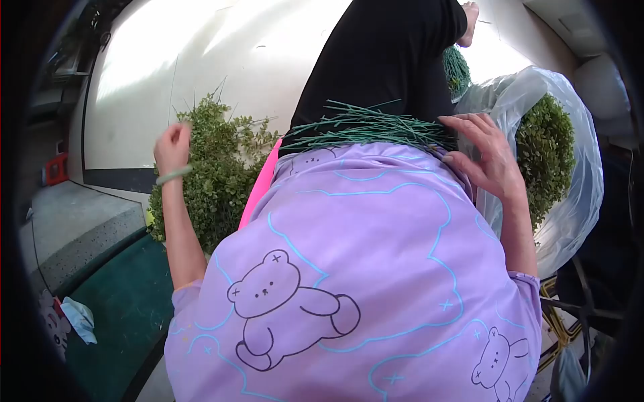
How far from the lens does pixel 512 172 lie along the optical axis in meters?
0.19

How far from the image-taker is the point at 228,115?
687mm

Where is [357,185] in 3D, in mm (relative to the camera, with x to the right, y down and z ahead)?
(24, -11, 203)

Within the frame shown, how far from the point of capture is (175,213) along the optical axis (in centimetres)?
25.3

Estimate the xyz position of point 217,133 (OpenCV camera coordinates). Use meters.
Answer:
(-0.424, -0.231, 0.644)

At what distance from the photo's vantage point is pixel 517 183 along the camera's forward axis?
18.9cm

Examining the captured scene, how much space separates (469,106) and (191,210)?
995 millimetres

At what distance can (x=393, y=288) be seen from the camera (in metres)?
0.14

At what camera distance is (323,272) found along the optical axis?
5.60 inches

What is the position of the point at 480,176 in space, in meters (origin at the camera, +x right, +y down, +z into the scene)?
(0.188, -0.026, 0.214)

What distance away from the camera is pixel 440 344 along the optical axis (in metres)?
0.10

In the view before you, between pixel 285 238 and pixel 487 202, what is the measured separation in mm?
458

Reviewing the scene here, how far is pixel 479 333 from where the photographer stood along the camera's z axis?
113mm

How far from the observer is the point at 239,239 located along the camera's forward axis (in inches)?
6.50

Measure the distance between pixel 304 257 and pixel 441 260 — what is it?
0.362 ft

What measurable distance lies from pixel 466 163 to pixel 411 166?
81mm

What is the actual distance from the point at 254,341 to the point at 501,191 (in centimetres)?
30.1
